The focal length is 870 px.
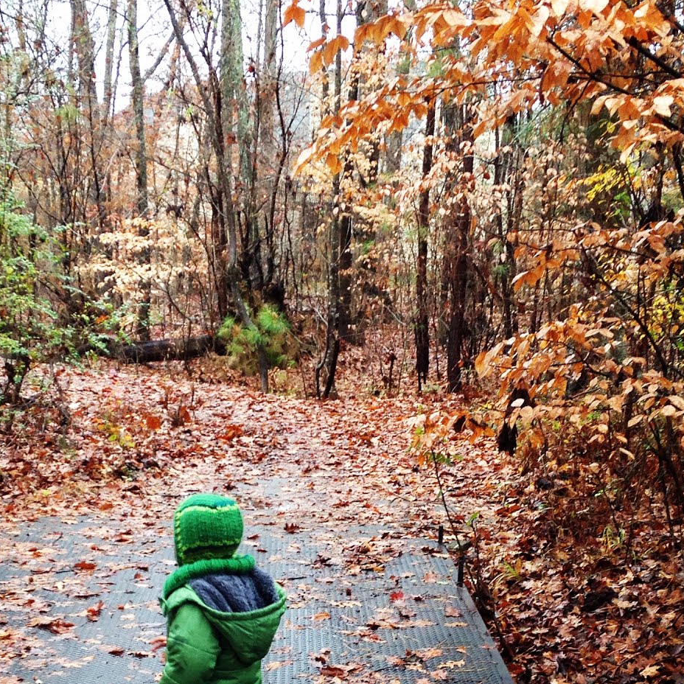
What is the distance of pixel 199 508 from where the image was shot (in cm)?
305

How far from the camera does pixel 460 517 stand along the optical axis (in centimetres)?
818

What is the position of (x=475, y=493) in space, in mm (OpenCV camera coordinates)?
(1432, 1638, 9367)

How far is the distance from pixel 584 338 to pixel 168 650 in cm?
250

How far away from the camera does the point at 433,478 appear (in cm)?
997

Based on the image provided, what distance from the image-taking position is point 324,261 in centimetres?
2263

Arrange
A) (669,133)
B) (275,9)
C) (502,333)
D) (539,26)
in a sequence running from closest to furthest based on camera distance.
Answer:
(539,26) → (669,133) → (502,333) → (275,9)

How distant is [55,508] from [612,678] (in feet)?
17.6

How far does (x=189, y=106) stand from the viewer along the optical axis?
60.8 feet

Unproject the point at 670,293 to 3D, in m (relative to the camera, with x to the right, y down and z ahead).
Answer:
(2.48, -0.36, 6.69)

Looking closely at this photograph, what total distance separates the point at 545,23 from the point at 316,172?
1397cm

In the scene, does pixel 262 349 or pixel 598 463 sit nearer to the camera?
pixel 598 463

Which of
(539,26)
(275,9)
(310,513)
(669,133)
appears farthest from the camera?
(275,9)

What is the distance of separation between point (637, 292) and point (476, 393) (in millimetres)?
8158

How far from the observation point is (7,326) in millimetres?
9458

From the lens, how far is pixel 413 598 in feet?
19.9

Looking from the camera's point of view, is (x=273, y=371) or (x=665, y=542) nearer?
(x=665, y=542)

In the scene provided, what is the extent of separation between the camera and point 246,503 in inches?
349

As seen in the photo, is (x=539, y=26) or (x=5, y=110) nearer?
(x=539, y=26)

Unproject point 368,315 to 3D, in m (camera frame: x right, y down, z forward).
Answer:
(0.63, -0.63, 21.33)

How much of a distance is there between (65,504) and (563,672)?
5153mm

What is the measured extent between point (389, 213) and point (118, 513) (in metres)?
9.63

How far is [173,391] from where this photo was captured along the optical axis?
15.5 meters
